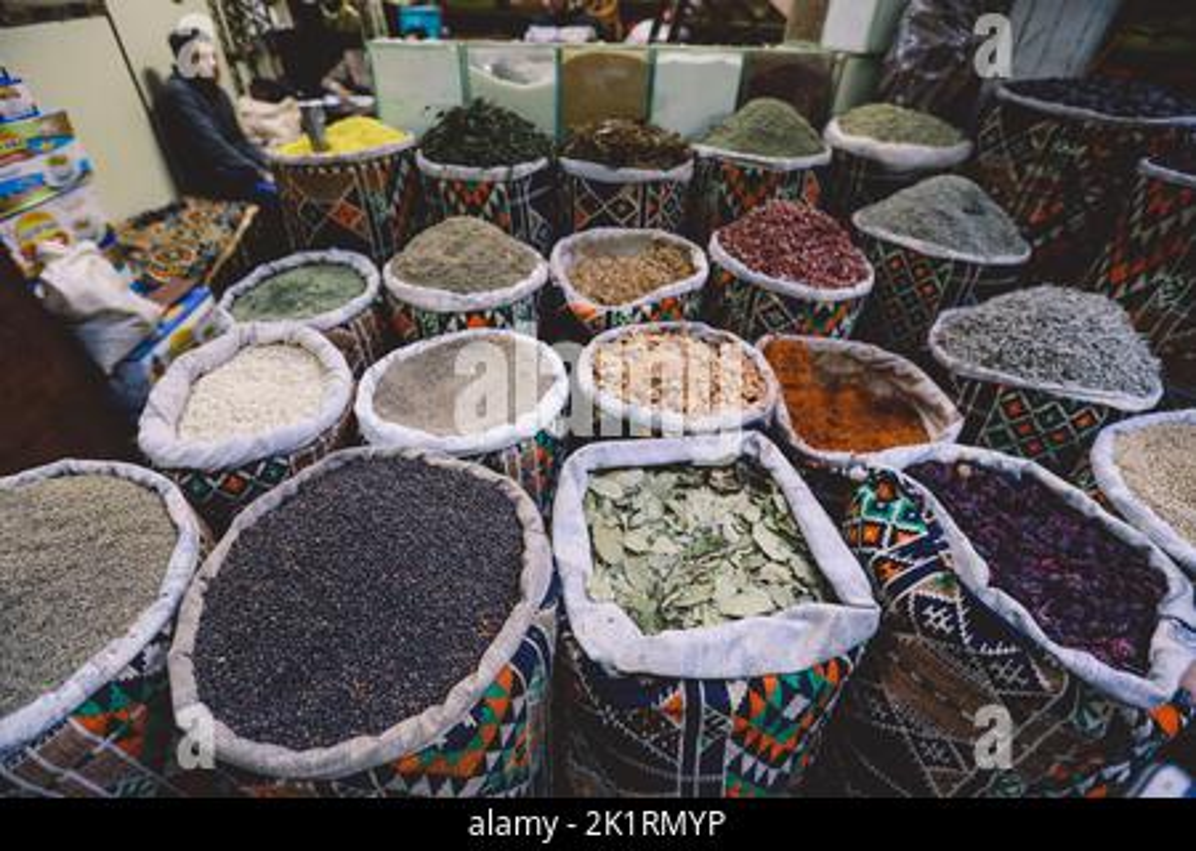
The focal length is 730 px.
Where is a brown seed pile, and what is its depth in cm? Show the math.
Location: (679, 373)
Opposite edges: (594, 360), (766, 386)
Size in the image = √((766 − 594)² + (386 − 360)²) = 174 px
True size ≈ 32.4 cm
Distance = focal length × true size / size in the image = 730 × 32.4 / 174 = 135.9 cm
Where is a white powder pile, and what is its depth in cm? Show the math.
Location: (256, 394)
Opposite edges: (179, 421), (325, 370)
Size in the image = √((325 − 179)² + (421 − 370)²) = 155 px
True size ≈ 26.1 cm
Distance = focal length × true size / size in the image = 730 × 26.1 / 155 = 122.9 cm
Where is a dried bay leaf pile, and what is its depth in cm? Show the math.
Location: (697, 546)
Opposite edges: (591, 530), (817, 567)
Size in the image = √((817 − 591)² + (567 − 530)²) = 229 px
True size ≈ 33.3 cm
Distance = focal length × true size / size in the image = 730 × 33.3 / 229 = 106.2 cm
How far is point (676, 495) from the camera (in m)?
1.147
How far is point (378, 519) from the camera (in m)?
0.964
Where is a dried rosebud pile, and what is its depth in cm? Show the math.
Location: (1053, 562)
Opposite edges: (920, 464), (1149, 642)
Size in the image = √((1149 − 920)² + (642 − 464)²) = 290 px
True size ≈ 38.8 cm
Distance = focal length × true size / size in the image = 730 × 38.8 / 290 = 97.7 cm
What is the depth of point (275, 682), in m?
0.820
